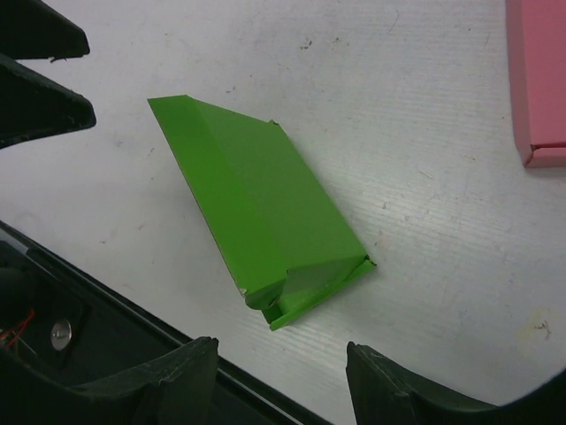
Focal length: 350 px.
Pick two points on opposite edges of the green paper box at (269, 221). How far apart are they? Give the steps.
True size: about 15.5 cm
Edge pixels: (188, 96), (321, 301)
Size in the image = sqrt((321 - 188)^2 + (301 - 96)^2) = 244 px
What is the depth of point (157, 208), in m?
0.330
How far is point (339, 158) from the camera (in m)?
0.261
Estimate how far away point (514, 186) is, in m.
0.208
